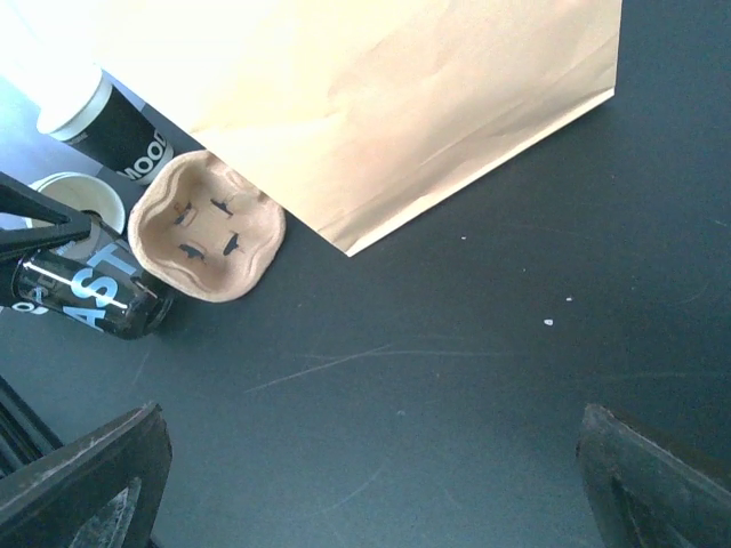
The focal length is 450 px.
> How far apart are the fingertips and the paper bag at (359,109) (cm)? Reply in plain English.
The paper bag is 16.5 cm away.
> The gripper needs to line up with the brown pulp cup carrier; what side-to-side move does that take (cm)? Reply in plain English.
It's 14.1 cm to the left.
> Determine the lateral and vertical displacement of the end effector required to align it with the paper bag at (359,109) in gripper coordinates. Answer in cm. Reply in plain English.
Shift 0.6 cm to the left and 5.0 cm up.
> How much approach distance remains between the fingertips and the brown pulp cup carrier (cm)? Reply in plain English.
The brown pulp cup carrier is 28.9 cm ahead.
